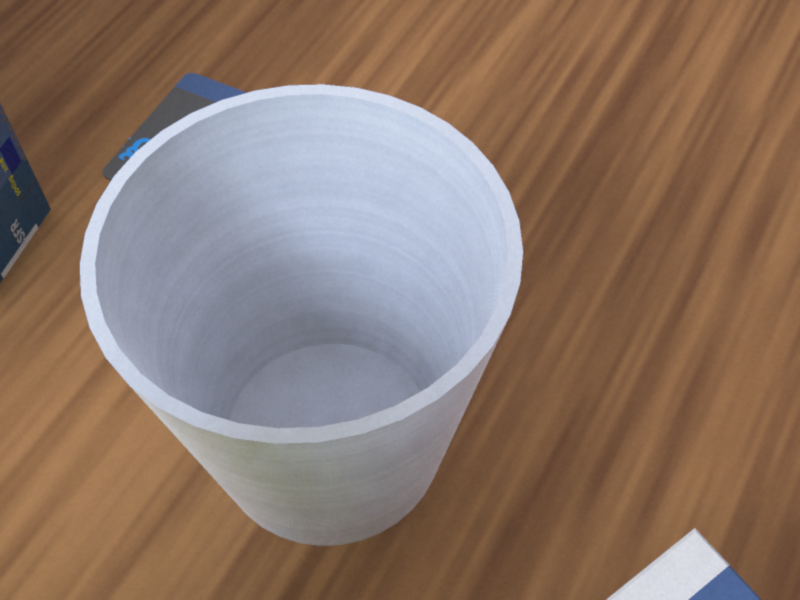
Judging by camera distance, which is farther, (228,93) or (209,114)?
(228,93)

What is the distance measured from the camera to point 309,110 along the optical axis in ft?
0.744

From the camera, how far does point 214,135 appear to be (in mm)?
224

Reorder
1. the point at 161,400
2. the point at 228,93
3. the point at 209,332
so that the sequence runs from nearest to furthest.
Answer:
the point at 161,400
the point at 209,332
the point at 228,93

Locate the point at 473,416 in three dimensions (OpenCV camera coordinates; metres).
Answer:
(0.021, 0.033, 0.281)

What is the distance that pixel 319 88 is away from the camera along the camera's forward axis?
8.84 inches

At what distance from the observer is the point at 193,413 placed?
180 millimetres

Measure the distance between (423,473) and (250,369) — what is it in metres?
0.070

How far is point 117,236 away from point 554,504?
0.135 metres

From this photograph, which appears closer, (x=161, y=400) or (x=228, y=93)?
(x=161, y=400)

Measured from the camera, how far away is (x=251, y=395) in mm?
280

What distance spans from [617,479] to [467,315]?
7.3 centimetres

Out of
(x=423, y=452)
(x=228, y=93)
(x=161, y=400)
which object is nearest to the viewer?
(x=161, y=400)

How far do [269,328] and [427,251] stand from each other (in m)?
0.057

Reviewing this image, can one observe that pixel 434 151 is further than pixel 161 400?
Yes

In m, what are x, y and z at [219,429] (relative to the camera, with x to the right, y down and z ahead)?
(-0.032, 0.023, 0.178)

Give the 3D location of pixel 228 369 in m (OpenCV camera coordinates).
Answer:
(-0.047, 0.019, 0.271)

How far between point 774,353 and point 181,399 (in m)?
0.172

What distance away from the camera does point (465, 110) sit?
346 mm

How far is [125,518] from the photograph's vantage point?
265mm

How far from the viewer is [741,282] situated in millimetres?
306

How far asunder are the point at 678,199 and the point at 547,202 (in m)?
0.043

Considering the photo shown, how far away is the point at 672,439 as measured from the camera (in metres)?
0.277
